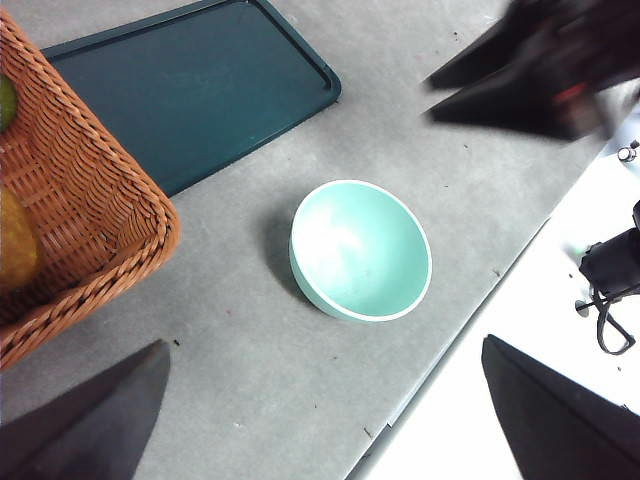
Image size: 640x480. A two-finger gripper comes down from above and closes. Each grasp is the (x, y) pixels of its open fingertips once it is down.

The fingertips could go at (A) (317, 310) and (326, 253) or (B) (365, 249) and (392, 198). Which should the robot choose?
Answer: B

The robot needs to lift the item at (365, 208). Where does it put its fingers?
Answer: [[352, 278], [415, 338]]

